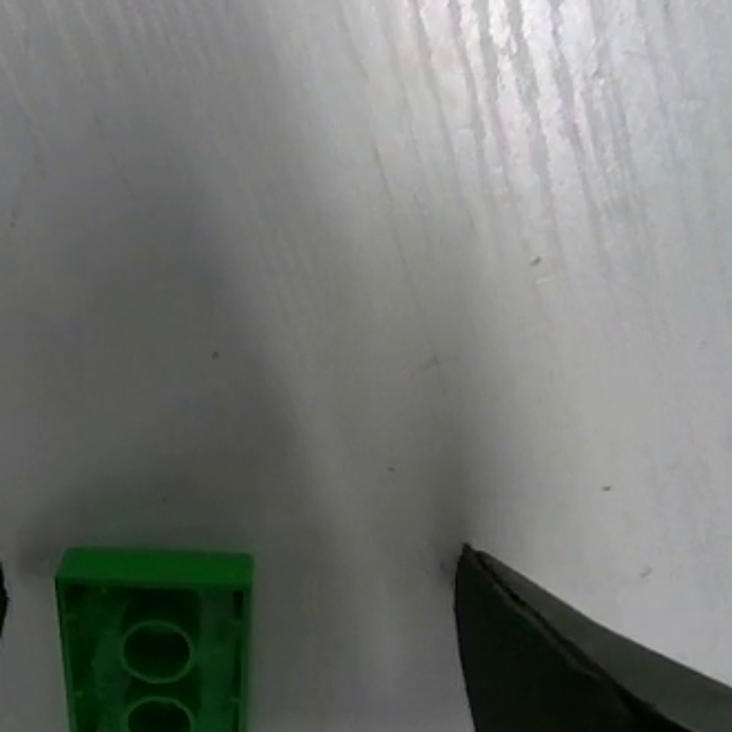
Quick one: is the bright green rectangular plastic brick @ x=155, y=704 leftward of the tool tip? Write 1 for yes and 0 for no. 1
